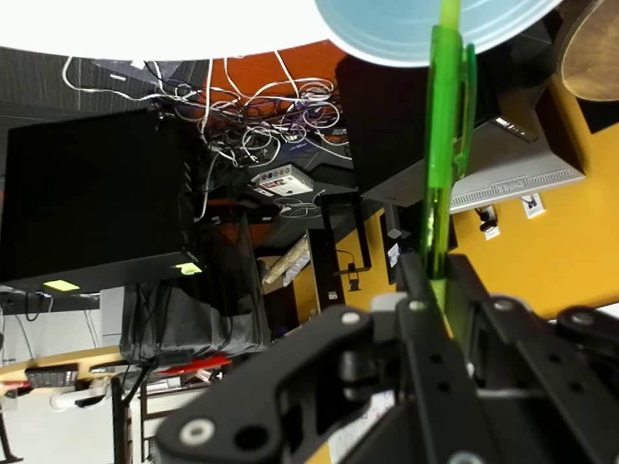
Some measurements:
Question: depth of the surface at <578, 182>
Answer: 147 centimetres

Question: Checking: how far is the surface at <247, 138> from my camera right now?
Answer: 166 centimetres

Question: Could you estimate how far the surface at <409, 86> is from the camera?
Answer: 120 centimetres

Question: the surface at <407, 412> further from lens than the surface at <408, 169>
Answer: No

